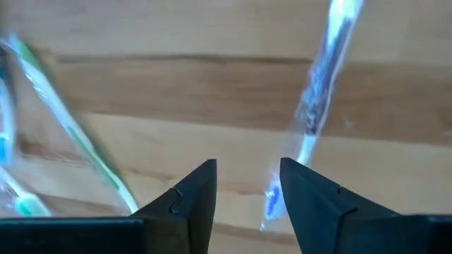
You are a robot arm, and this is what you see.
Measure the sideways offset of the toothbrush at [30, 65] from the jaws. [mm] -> Left: 151 mm.
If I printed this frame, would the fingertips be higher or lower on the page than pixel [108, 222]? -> Higher.
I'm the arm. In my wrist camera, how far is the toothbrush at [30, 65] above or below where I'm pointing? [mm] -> Up: 40 mm.
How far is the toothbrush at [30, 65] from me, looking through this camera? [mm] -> Approx. 159 mm.
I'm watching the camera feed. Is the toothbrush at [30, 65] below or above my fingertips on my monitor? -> Above.
